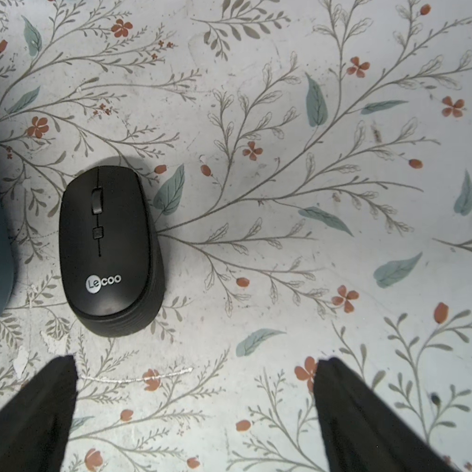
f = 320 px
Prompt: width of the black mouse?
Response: 0.059 meters

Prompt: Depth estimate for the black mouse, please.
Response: 0.181 meters

